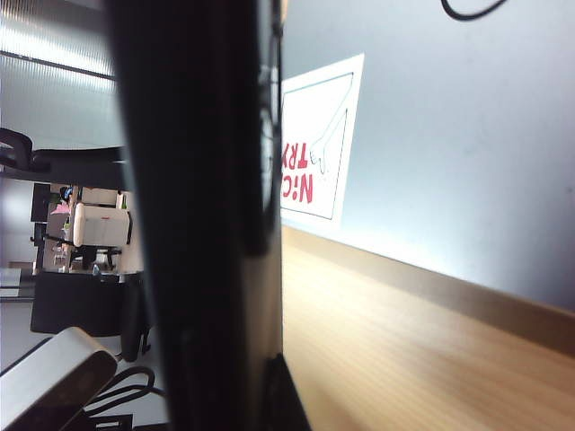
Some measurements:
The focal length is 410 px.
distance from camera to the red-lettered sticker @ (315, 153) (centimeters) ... 23.4
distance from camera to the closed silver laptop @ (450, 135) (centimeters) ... 15.2
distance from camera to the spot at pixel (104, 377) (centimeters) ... 16.7
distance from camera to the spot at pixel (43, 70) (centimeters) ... 384.8
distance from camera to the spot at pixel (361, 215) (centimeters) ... 19.4
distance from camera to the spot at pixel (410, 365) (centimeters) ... 18.7
